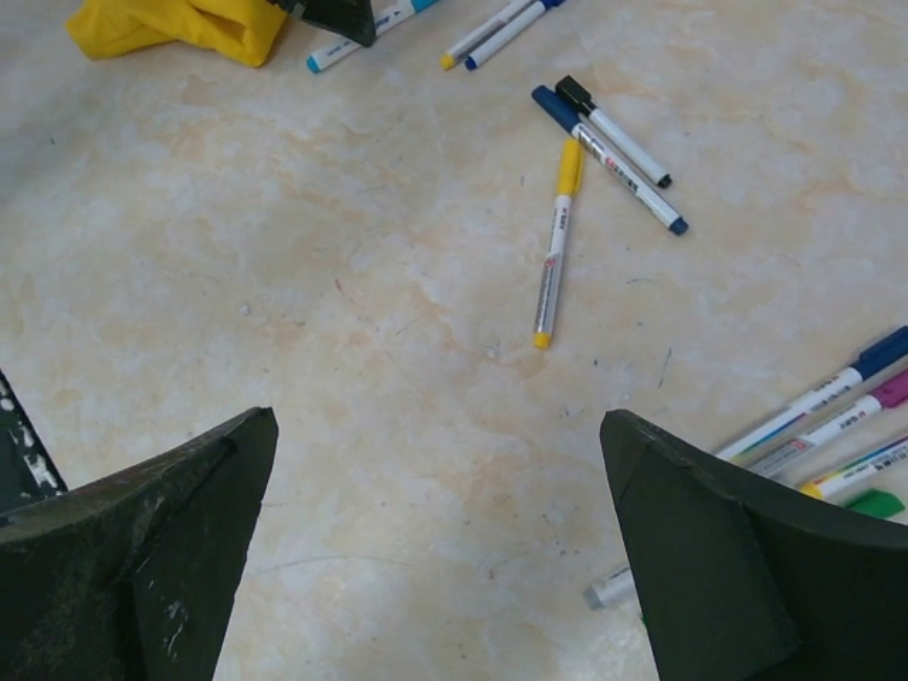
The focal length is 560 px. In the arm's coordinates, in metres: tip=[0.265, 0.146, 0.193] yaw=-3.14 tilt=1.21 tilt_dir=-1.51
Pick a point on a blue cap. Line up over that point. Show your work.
Blue cap: at (556, 107)
Where the gripper would land: (489, 482)
Offset right in the picture: about 0.051 m
Offset up in the picture: about 0.243 m
Picture right, in the arm's axes = (cos(yaw), sin(yaw)) = (cos(-3.14), sin(-3.14)) = (-1.000, -0.002)
Picture up, in the arm's axes = (-sin(yaw), cos(yaw)) = (0.002, -1.000)
Move = offset right * picture right + offset up * picture up = 0.051 * (-1.000, -0.002) + 0.243 * (0.002, -1.000) = (-0.051, -0.243) m
New position = tip + move = (0.265, 0.146) + (-0.051, -0.243) = (0.214, -0.097) m
Distance to move = sqrt((-0.051)^2 + (-0.243)^2) = 0.248 m
Already lined up (within 0.02 m)? 0.248 >= 0.02, so no
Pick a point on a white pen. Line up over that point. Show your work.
White pen: at (458, 53)
Where the gripper would land: (489, 482)
Offset right in the picture: about -0.016 m
Offset up in the picture: about 0.302 m
Picture right, in the arm's axes = (cos(yaw), sin(yaw)) = (cos(-3.14), sin(-3.14)) = (-1.000, -0.002)
Picture up, in the arm's axes = (-sin(yaw), cos(yaw)) = (0.002, -1.000)
Move = offset right * picture right + offset up * picture up = -0.016 * (-1.000, -0.002) + 0.302 * (0.002, -1.000) = (0.017, -0.302) m
New position = tip + move = (0.265, 0.146) + (0.017, -0.302) = (0.282, -0.156) m
Distance to move = sqrt(0.017^2 + (-0.302)^2) = 0.302 m
Already lined up (within 0.02 m)? 0.302 >= 0.02, so no
